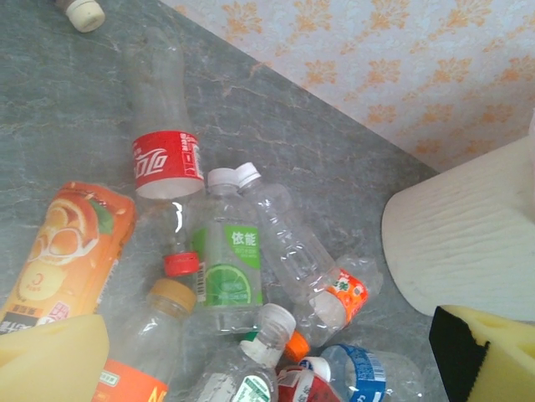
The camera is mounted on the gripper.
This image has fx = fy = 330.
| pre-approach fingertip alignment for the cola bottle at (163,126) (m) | left by 0.094 / up by 0.004 |
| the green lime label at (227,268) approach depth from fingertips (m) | 0.168 |
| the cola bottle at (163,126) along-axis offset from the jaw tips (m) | 0.224 |
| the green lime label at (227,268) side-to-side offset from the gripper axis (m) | left by 0.036 |
